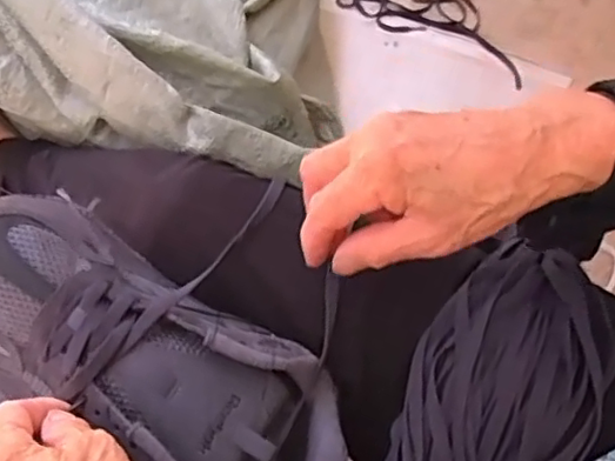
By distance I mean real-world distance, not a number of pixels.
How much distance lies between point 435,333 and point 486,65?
649mm

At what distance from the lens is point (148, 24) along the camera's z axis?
672 mm

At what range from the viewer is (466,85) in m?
0.949

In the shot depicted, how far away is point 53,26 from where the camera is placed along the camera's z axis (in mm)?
594

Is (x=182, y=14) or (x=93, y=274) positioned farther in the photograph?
(x=182, y=14)

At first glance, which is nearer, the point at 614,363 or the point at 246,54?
the point at 614,363

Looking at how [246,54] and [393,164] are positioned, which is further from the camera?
[246,54]

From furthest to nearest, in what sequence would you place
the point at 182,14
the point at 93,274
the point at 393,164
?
the point at 182,14
the point at 93,274
the point at 393,164

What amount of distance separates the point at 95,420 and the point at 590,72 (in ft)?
2.790

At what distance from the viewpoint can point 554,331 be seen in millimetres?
390

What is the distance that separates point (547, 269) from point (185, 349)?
204 mm

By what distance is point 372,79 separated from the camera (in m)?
0.930

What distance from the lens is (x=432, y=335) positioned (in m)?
0.393

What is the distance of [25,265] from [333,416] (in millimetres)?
186

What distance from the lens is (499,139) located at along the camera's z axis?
32.5cm

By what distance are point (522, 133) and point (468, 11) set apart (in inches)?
28.29

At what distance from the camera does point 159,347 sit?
36.6 centimetres

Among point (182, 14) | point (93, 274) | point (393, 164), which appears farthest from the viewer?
point (182, 14)

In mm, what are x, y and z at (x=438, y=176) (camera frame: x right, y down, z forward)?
(58, -24, 325)

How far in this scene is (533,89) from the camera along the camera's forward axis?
0.966m

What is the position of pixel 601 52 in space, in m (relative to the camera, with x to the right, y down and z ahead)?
(0.391, -0.239, 0.990)

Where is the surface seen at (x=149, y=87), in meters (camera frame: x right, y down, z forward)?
(-0.135, -0.122, 0.594)

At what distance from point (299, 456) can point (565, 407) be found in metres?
0.142
